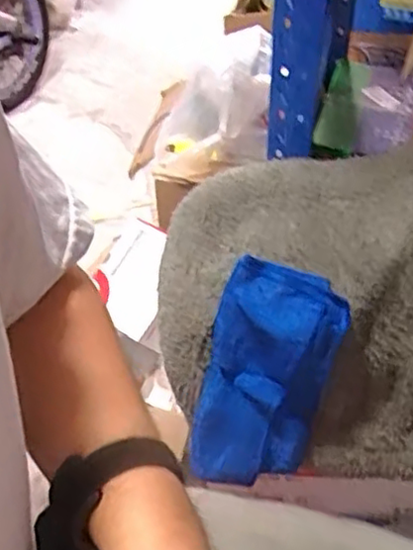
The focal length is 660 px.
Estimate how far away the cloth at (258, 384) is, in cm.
86.1
